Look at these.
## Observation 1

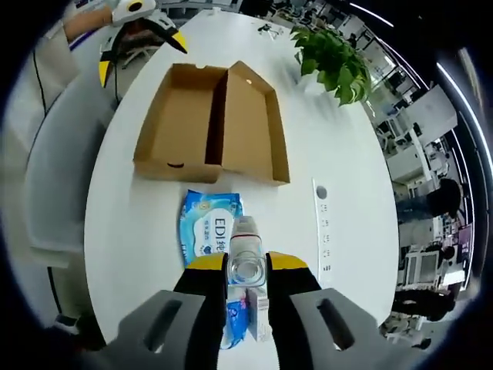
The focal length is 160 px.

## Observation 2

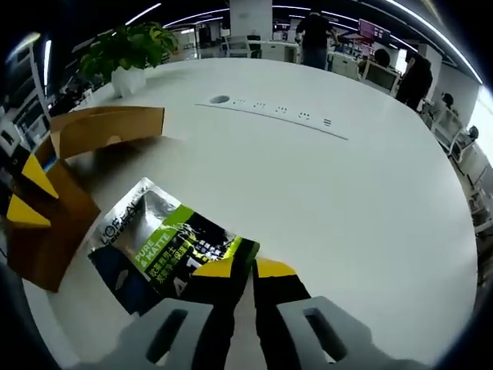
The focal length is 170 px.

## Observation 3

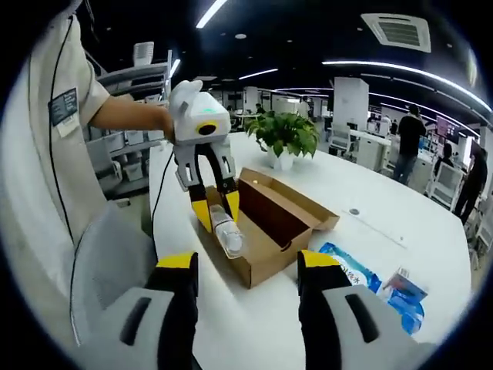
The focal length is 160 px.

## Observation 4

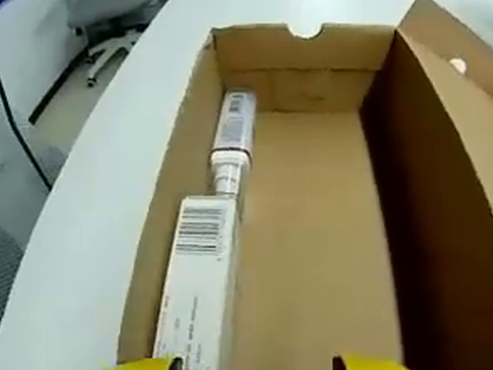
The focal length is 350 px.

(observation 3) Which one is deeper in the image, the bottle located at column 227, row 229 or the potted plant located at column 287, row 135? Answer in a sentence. Looking at the potted plant located at column 287, row 135 and the bottle located at column 227, row 229, the one further back is the potted plant.
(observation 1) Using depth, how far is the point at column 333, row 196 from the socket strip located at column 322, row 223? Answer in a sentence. A string stretched from the point at column 333, row 196 to the socket strip located at column 322, row 223 would measure 9.5 centimetres.
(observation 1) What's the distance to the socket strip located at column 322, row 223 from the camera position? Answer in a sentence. The socket strip located at column 322, row 223 has a depth from the camera of 38.9 centimetres.
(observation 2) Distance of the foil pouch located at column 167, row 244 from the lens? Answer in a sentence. As far as I can tell, the foil pouch located at column 167, row 244 is 12.8 centimetres from the camera.
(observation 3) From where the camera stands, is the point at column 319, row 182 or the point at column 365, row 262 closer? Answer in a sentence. From the camera's viewpoint, the closer of the point at column 319, row 182 and the point at column 365, row 262 is the point at column 365, row 262.
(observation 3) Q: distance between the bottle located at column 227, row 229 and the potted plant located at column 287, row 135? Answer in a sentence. The straight-line distance between the bottle located at column 227, row 229 and the potted plant located at column 287, row 135 is 62.4 centimetres.
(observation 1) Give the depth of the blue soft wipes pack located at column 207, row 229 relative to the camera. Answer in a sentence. Measured from the camera, the blue soft wipes pack located at column 207, row 229 is 27.0 centimetres away.
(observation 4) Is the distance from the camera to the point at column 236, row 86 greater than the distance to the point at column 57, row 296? yes
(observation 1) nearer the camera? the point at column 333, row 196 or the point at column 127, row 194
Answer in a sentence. Looking at the point at column 333, row 196 and the point at column 127, row 194, what sits nearer the lens is the point at column 127, row 194.
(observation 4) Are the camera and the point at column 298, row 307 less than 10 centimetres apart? no
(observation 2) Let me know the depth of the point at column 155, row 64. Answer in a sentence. The point at column 155, row 64 appears at a camera distance of 44.3 centimetres.
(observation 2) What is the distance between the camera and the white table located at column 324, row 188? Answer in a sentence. The distance from the camera to the white table located at column 324, row 188 is 16.6 centimetres.
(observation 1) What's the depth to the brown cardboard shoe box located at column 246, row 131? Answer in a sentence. The depth at the brown cardboard shoe box located at column 246, row 131 is 33.7 centimetres.
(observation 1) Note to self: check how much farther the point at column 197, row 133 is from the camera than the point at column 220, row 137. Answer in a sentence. The depth of the point at column 197, row 133 exceeds that of the point at column 220, row 137 by 6.2 centimetres.
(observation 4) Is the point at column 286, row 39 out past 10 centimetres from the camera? yes
